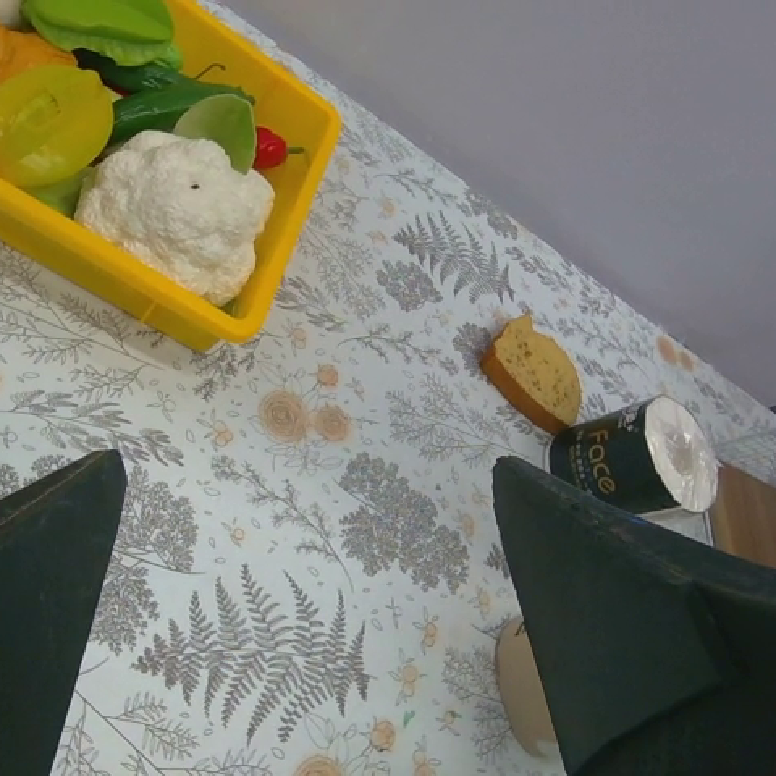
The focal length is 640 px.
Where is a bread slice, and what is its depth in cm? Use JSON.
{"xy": [531, 371], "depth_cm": 58.7}
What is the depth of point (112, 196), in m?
0.36
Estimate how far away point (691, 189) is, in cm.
66.0
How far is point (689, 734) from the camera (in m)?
0.07
